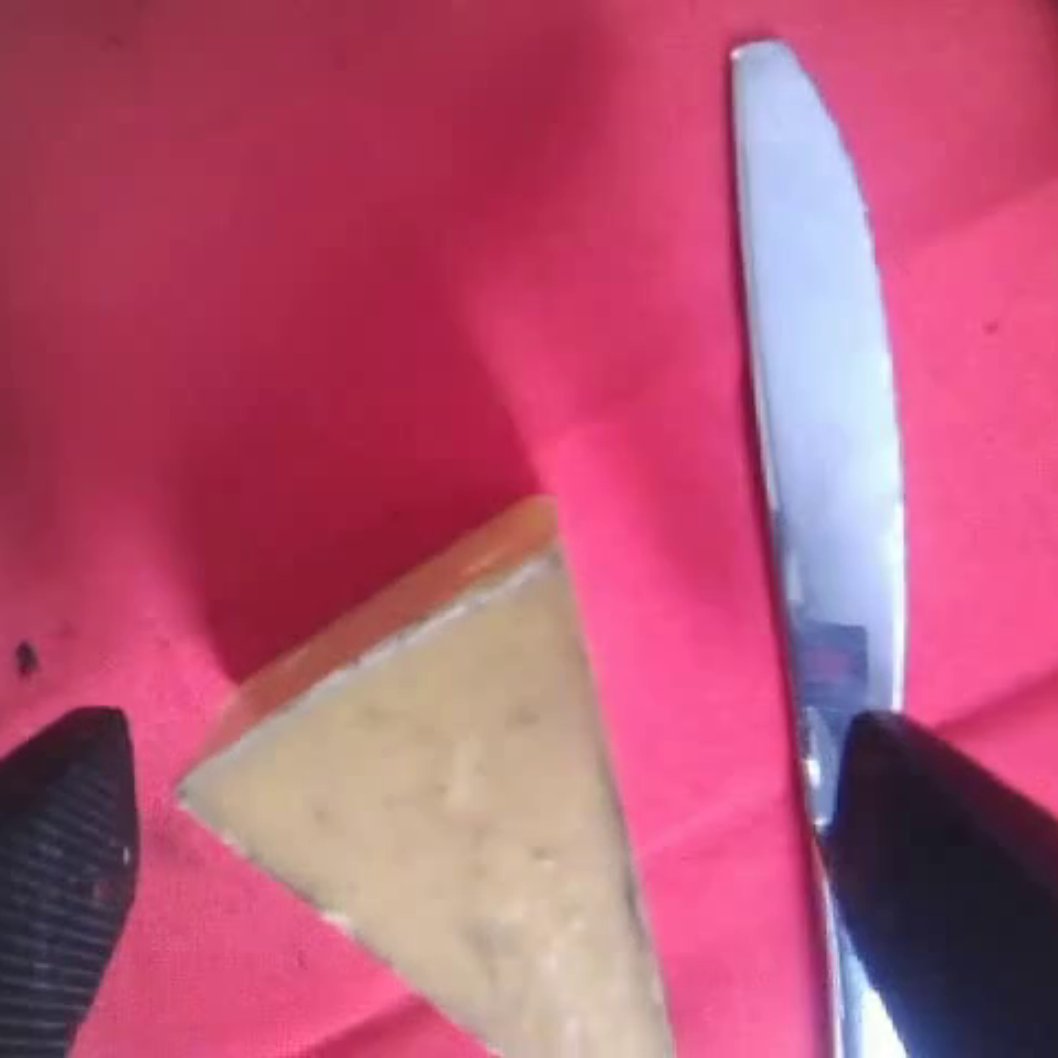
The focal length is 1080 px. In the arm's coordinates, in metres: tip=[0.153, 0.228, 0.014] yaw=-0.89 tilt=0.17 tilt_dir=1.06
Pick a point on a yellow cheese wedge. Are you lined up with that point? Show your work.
Yellow cheese wedge: at (411, 770)
Where the gripper would land: (477, 775)
Offset right in the image: about -0.007 m
Offset up in the image: about 0.003 m
Image right, in the arm's axes = (cos(yaw), sin(yaw)) = (cos(-0.89), sin(-0.89)) = (0.629, -0.777)
Image up, in the arm's axes = (-sin(yaw), cos(yaw)) = (0.777, 0.629)
Move = offset right * image right + offset up * image up = -0.007 * (0.629, -0.777) + 0.003 * (0.777, 0.629) = (-0.002, 0.007) m
Target = tip + move = (0.153, 0.228) + (-0.002, 0.007) = (0.151, 0.235) m
Length of the move = sqrt((-0.002)^2 + 0.007^2) = 0.007 m
Lined up (within 0.02 m)? 0.007 < 0.02, so yes
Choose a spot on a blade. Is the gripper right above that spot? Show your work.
Blade: at (823, 373)
Where the gripper would land: (477, 775)
Offset right in the image: about 0.041 m
Offset up in the image: about 0.043 m
Image right, in the arm's axes = (cos(yaw), sin(yaw)) = (cos(-0.89), sin(-0.89)) = (0.629, -0.777)
Image up, in the arm's axes = (-sin(yaw), cos(yaw)) = (0.777, 0.629)
Move = offset right * image right + offset up * image up = 0.041 * (0.629, -0.777) + 0.043 * (0.777, 0.629) = (0.059, -0.005) m
Target = tip + move = (0.153, 0.228) + (0.059, -0.005) = (0.212, 0.223) m
Length of the move = sqrt(0.059^2 + (-0.005)^2) = 0.059 m
Lined up (within 0.02 m)? 0.059 >= 0.02, so no
